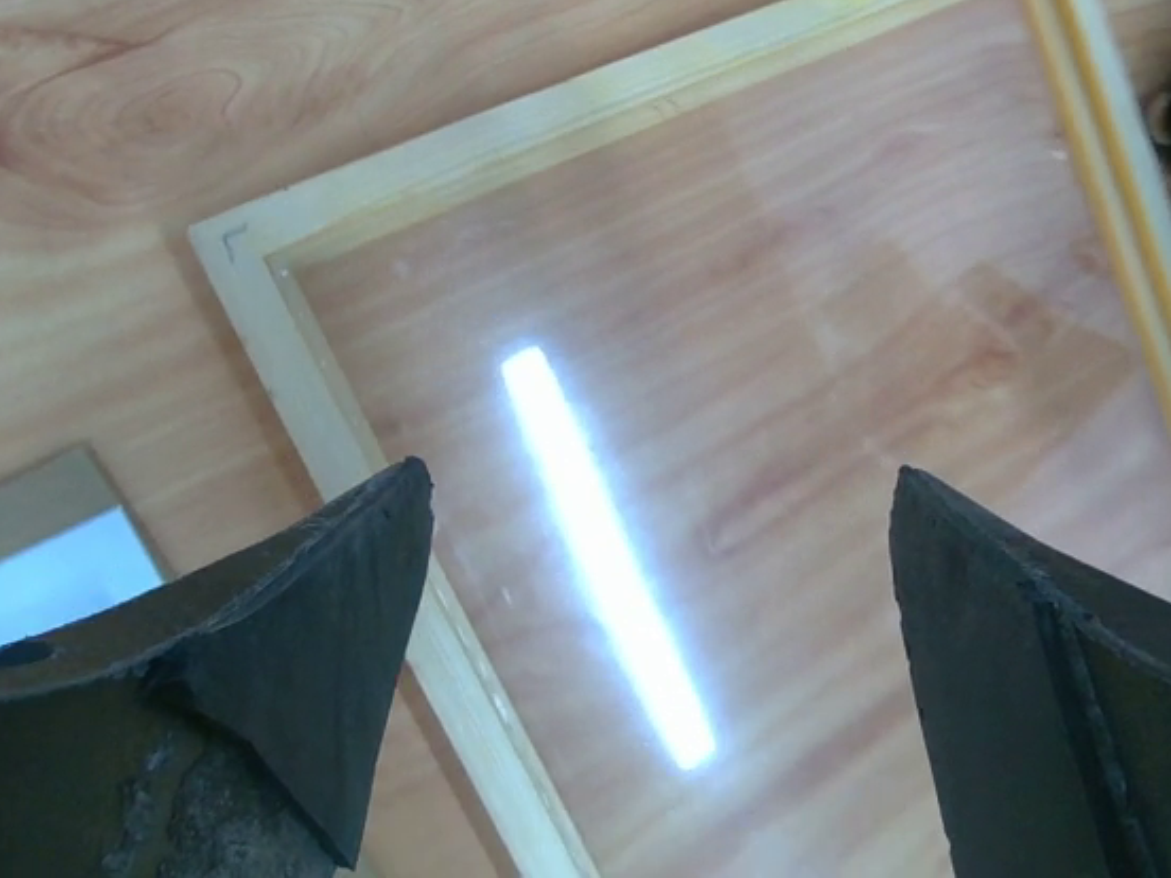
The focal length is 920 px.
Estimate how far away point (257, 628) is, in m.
0.085
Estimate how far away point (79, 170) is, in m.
0.236
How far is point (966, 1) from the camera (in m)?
0.352
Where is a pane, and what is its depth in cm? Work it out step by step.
Pixel: (783, 304)
Edges: (655, 130), (937, 810)
Apparent size = √((937 - 655)² + (810 - 130)²) = 736 px
Real size ≈ 26.9 cm
Distance from the camera = focal length · real size / apparent size = 920 · 26.9 / 736 = 33.6 cm
